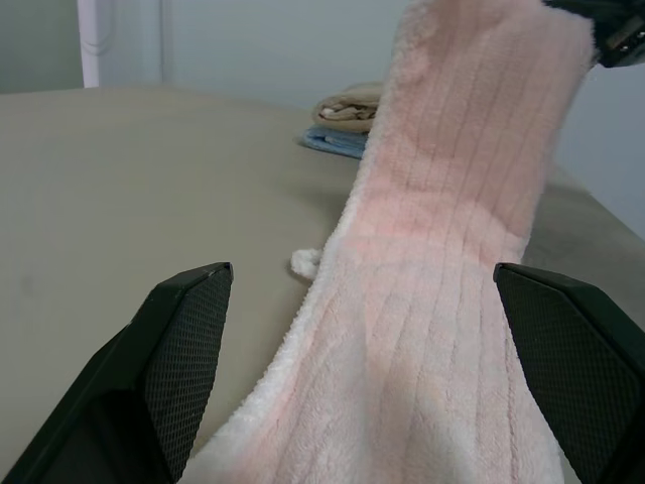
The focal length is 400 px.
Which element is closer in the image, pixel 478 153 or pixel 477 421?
pixel 477 421

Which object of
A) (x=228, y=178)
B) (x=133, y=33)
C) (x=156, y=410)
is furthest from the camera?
(x=133, y=33)

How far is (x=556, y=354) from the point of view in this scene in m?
0.077

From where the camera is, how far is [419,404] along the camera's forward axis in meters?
0.134

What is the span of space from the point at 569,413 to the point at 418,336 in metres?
0.093

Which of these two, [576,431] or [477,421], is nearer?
[576,431]

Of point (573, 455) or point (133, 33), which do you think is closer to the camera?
point (573, 455)

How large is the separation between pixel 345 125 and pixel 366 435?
38.7 cm

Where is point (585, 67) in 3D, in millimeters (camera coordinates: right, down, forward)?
(144, -97, 215)

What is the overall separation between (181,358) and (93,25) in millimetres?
995

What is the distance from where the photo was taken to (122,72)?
0.890 m

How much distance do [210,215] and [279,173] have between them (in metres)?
0.125

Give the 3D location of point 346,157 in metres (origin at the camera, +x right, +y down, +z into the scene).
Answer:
(0.029, -0.103, 0.474)

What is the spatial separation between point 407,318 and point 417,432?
5.7cm

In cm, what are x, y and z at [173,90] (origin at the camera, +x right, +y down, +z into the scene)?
(-30.0, -31.2, 79.8)

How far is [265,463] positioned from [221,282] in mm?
52

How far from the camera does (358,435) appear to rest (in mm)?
121

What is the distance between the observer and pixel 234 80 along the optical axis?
0.849 m

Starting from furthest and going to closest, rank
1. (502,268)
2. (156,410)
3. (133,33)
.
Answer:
1. (133,33)
2. (502,268)
3. (156,410)

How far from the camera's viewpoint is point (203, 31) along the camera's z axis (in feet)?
2.724

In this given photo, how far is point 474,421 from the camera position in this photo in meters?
0.131

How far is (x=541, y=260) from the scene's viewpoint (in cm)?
27.8

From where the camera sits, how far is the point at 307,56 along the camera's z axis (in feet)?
2.654
